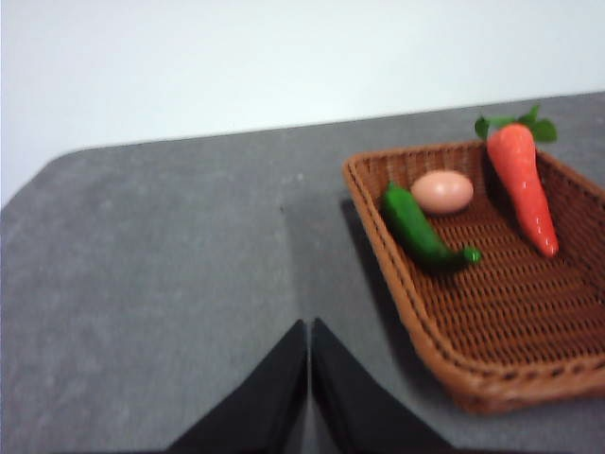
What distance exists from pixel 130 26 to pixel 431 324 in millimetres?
626

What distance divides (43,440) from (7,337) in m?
0.125

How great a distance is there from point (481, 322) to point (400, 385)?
0.262 feet

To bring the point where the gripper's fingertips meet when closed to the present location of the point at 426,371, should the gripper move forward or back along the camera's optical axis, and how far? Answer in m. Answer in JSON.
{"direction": "forward", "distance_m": 0.169}

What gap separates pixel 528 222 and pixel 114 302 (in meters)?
0.370

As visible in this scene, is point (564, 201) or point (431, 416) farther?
point (564, 201)

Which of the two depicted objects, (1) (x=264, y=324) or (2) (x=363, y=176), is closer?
(1) (x=264, y=324)

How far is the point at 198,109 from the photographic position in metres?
0.712

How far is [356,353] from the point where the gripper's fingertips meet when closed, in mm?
200

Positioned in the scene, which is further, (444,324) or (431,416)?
(444,324)

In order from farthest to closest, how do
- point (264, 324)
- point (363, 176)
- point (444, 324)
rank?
point (363, 176) → point (264, 324) → point (444, 324)

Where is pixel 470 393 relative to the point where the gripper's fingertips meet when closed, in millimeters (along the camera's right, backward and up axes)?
(77, -88, -52)

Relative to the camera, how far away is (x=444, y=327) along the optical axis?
0.311 m

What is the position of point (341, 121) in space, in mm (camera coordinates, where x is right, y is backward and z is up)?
(56, -753, 186)

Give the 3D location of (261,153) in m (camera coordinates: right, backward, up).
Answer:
(-0.074, -0.656, 0.113)

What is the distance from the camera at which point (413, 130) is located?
27.03 inches

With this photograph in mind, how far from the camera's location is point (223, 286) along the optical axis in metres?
0.390

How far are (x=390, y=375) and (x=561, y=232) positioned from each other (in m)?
0.203

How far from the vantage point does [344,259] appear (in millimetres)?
408

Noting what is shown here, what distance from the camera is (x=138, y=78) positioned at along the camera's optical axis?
2.218 feet

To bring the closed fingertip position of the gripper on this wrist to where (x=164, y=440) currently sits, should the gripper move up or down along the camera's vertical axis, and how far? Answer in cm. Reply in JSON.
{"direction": "down", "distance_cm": 10.2}

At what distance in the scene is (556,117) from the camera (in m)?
0.675

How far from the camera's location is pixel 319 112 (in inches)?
29.13

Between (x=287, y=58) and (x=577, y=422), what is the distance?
0.613 meters

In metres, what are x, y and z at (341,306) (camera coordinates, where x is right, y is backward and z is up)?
(0.026, -0.353, -0.065)

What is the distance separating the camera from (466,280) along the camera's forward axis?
353mm

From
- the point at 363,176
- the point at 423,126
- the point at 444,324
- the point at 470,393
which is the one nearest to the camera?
the point at 470,393
